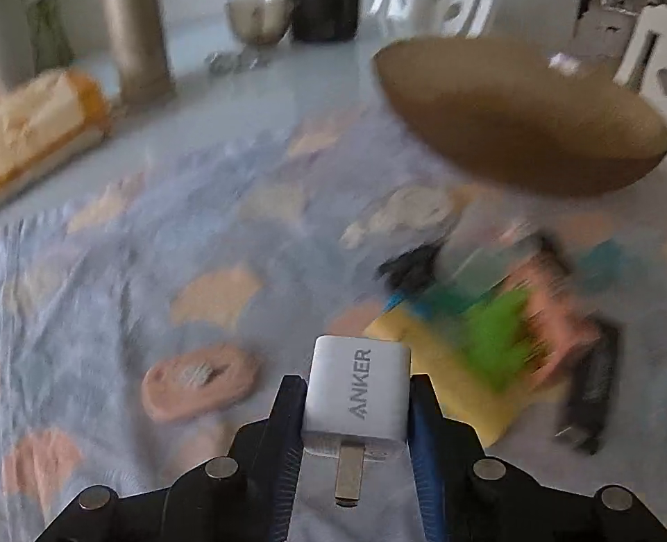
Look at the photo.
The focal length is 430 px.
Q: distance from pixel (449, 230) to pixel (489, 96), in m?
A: 0.221 metres.
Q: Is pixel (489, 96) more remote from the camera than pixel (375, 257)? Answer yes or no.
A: Yes.
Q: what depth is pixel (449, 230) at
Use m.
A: 0.271 metres.
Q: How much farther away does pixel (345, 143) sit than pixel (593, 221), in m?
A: 0.077 metres.
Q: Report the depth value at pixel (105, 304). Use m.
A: 0.233 metres.
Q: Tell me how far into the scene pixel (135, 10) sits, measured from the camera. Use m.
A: 0.372 metres.
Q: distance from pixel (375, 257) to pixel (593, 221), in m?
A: 0.175 metres.
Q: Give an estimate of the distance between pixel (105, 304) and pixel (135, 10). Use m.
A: 0.348 metres.
